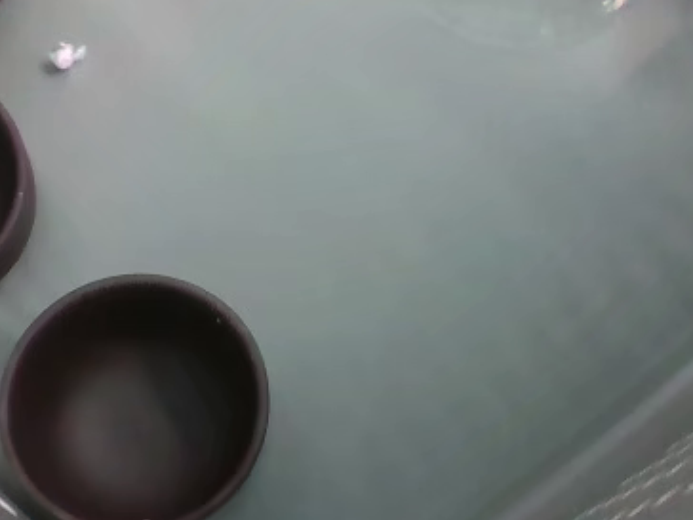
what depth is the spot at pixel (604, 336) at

23.8 cm

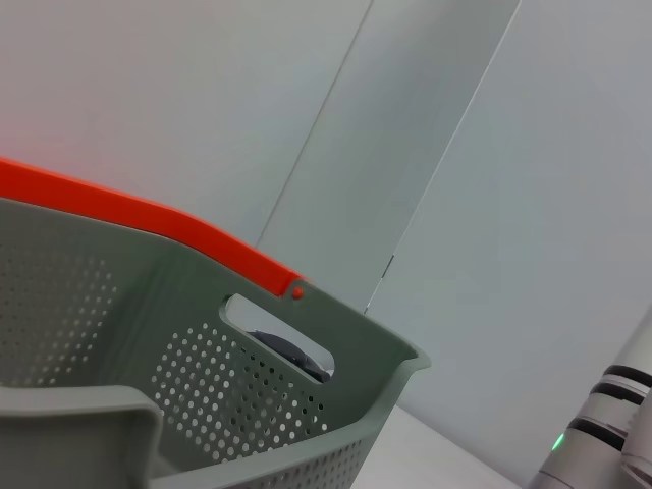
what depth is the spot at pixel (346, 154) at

77.1 cm

